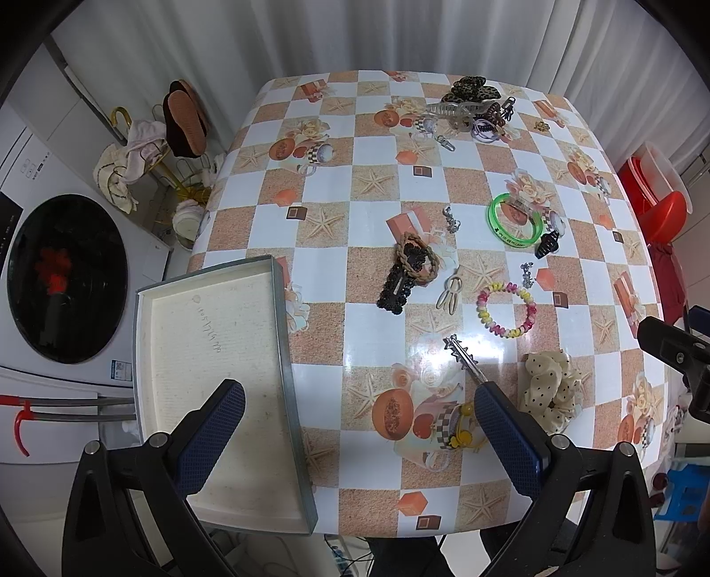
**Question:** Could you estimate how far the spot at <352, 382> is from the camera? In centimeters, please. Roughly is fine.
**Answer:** 27

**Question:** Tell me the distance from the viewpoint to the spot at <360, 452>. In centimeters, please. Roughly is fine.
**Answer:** 25

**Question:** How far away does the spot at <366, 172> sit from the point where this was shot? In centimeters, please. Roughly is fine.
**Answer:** 34

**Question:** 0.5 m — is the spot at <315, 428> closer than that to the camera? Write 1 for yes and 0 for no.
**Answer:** 1

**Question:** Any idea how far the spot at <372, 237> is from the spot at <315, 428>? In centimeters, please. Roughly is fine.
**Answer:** 22

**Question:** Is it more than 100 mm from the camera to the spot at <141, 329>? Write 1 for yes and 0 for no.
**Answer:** 1

